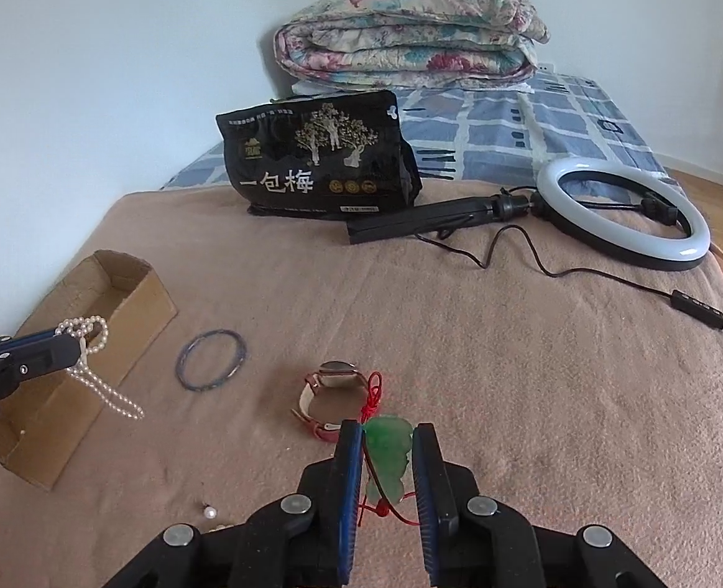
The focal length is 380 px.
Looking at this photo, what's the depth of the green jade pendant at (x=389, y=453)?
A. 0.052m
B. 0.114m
B
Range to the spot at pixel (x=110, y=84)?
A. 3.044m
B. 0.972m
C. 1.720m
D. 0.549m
D
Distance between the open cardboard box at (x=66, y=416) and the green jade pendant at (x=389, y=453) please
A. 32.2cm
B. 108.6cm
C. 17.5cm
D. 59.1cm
A
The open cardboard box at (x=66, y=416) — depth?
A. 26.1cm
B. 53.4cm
A
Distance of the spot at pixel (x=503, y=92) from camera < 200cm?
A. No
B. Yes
B
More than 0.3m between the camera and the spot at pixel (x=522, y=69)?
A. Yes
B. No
A
